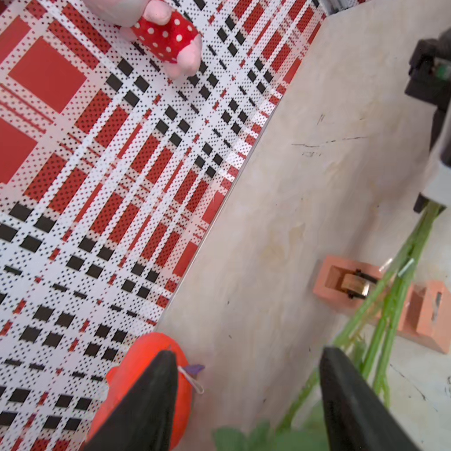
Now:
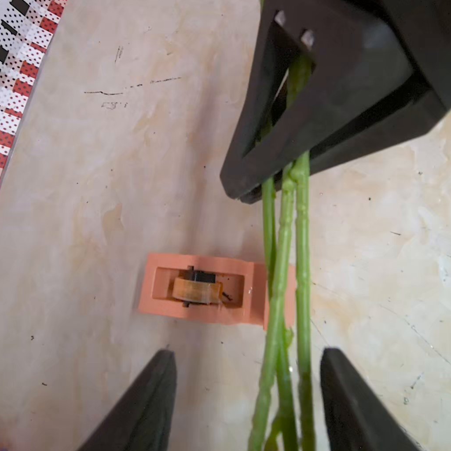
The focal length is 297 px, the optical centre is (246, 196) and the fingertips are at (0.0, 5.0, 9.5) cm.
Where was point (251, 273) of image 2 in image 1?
[409, 289]
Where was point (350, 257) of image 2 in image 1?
out of view
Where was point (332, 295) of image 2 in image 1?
out of view
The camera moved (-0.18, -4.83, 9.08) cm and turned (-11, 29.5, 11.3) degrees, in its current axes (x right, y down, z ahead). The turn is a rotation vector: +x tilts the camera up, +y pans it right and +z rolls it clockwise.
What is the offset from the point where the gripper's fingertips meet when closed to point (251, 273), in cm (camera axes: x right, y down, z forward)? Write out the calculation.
Match in image 1: (409, 289)
Lens distortion: small
With the camera's turn undone = (409, 289) rotated by (11, -29.5, -11.3) degrees = (248, 206)
Parallax in y = 206 - 273 = -67 px
Pixels from centre = 206 - 196 = 10 px
Depth = (focal length × move down - pixels from centre × move ahead) / parallax = (297 × (-4.83) - 10 × 9.08) / (-67) = (-1434.51 - 90.8) / (-67) = -1525.31 / (-67) = 22.8 cm
Right of the camera ≈ 0.3 cm
Down from the camera ≈ 5.5 cm
From the fingertips = (right, down, depth) - fingertips = (0.3, 5.5, 22.8) - (0.0, 5.0, 9.5) = (0.3, 0.5, 13.3) cm
Between the fingers? no
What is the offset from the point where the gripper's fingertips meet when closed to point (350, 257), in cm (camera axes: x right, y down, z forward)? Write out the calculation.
Match in image 1: out of view, so can't triangulate
Depth by eye ≈ 24.3 cm
Right of the camera ≈ 8.5 cm
Down from the camera ≈ 4.7 cm
From the fingertips = (right, down, depth) - fingertips = (8.5, 4.7, 24.3) - (0.0, 5.0, 9.5) = (8.5, -0.3, 14.8) cm
Between the fingers? no
